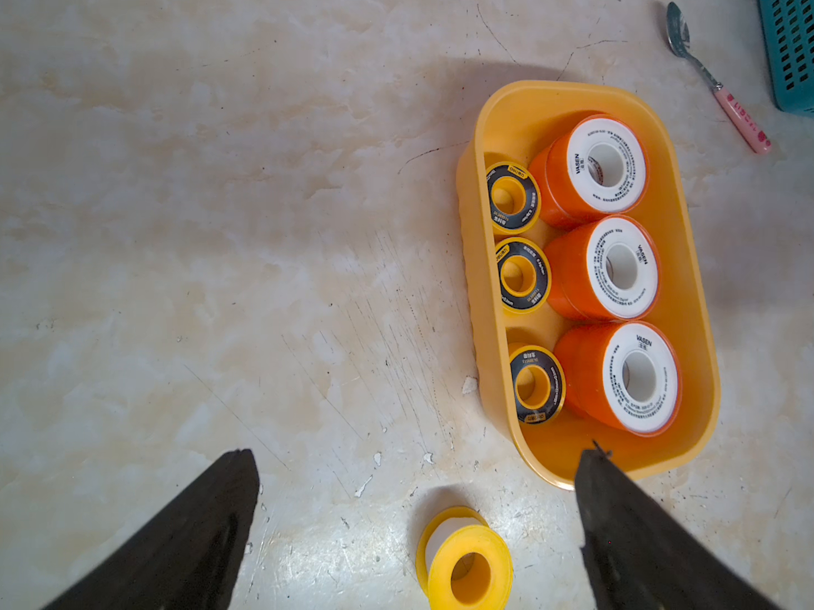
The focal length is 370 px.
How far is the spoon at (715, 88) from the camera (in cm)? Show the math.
Physical span ≈ 16.3 cm
Opposite edges: (666, 16), (759, 152)
Span in the image = √((759 − 666)² + (152 − 16)²) = 165 px
Distance = focal length × physical span ÷ span in the image = 370 × 16.3 ÷ 165 = 36.6 cm
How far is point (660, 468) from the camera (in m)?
0.230
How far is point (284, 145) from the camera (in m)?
0.265
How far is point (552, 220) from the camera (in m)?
0.297
